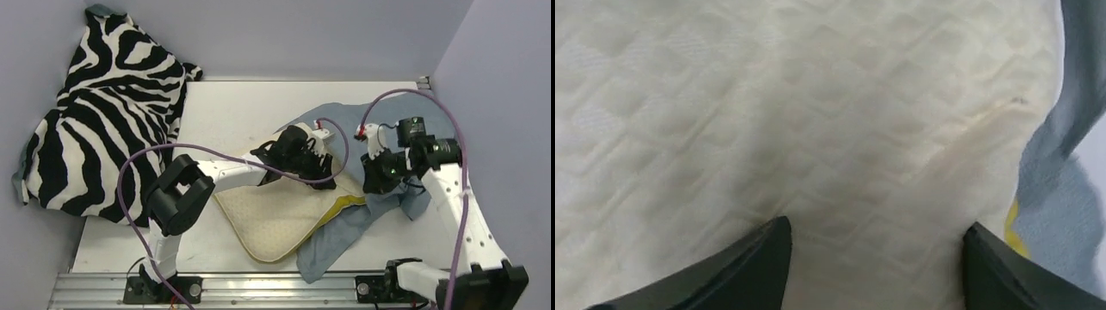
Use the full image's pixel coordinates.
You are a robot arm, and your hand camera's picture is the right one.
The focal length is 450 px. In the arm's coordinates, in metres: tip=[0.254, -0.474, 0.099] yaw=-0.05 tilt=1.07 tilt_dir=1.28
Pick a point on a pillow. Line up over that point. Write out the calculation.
Pillow: at (815, 68)
Going straight down, the gripper lands at: (876, 228)
Gap right in the picture ≈ -0.024 m
Gap up in the picture ≈ 0.048 m
Picture right, in the arm's axes = (cos(yaw), sin(yaw)) = (cos(-0.05), sin(-0.05)) = (0.999, -0.050)
Picture up, in the arm's axes = (-sin(yaw), cos(yaw)) = (0.050, 0.999)
Move = gap right × picture right + gap up × picture up = -0.024 × (0.999, -0.050) + 0.048 × (0.050, 0.999) = (-0.022, 0.049) m
Target = tip + move = (0.254, -0.474) + (-0.022, 0.049) = (0.232, -0.425) m
Length of the move = √((-0.022)² + 0.049²) = 0.054 m
Lined up already (within 0.02 m)? 0.054 ≥ 0.02, so no
